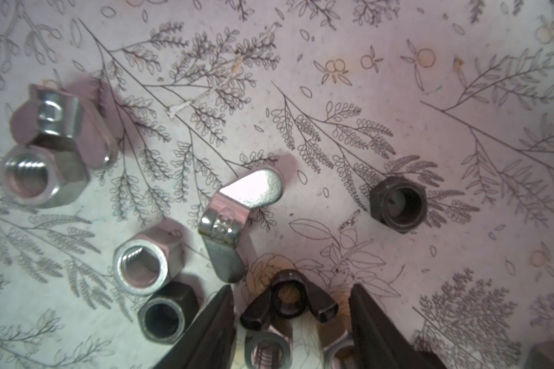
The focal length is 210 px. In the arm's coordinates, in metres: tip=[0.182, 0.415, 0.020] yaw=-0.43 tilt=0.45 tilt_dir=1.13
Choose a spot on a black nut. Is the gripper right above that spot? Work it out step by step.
Black nut: pixel (167, 313)
Spot straight below the gripper: (289, 290)
Gap right in the image ≈ -0.057 m
Gap up in the image ≈ -0.006 m
Image right, in the arm's axes = (cos(yaw), sin(yaw)) = (cos(-0.43), sin(-0.43)) = (0.909, -0.417)
Image up, in the arm's axes = (-sin(yaw), cos(yaw)) = (0.417, 0.909)
Move = gap right × image right + gap up × image up = -0.057 × (0.909, -0.417) + (-0.006) × (0.417, 0.909) = (-0.054, 0.018) m
Target = tip + move = (0.182, 0.415) + (-0.054, 0.018) = (0.128, 0.433) m
Distance to move = √((-0.054)² + 0.018²) = 0.057 m
Lined up (within 0.02 m)? 0.057 ≥ 0.02, so no
